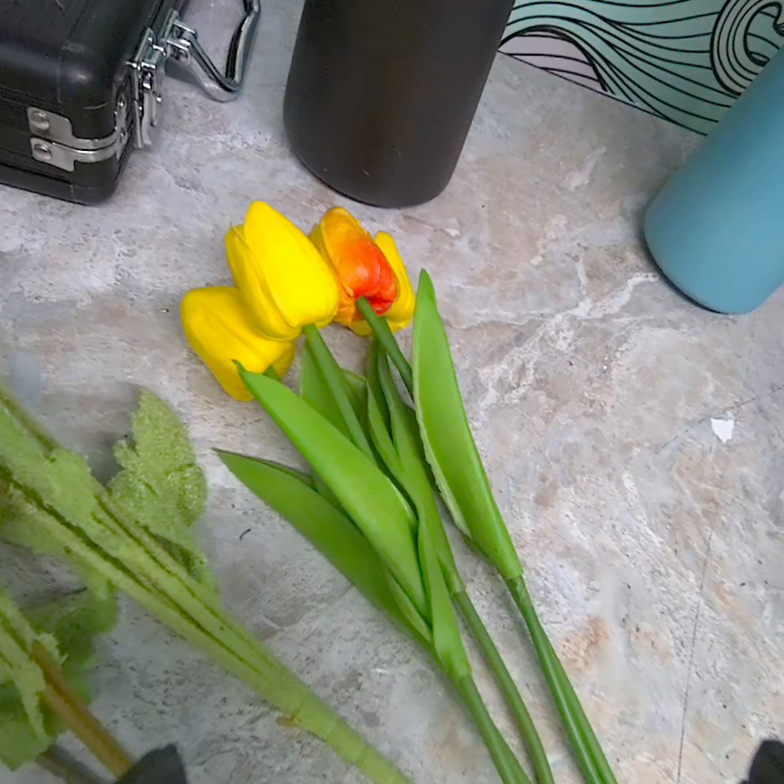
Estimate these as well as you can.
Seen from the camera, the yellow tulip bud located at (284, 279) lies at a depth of 21.9 cm.
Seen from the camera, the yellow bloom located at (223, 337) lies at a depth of 23.4 cm.
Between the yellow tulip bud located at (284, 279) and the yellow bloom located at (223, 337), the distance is 3.6 cm.
